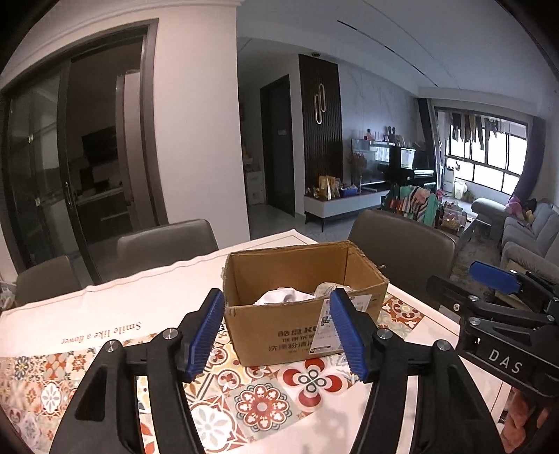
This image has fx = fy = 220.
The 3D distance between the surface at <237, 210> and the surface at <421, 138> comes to 174.3 in.
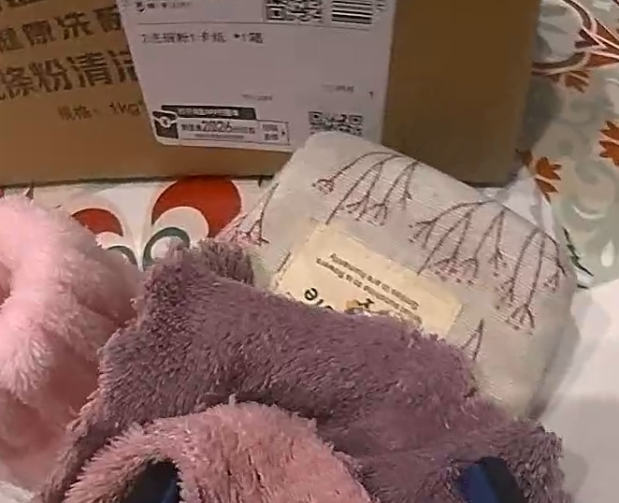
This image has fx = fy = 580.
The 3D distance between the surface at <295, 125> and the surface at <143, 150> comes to 2.2 in.
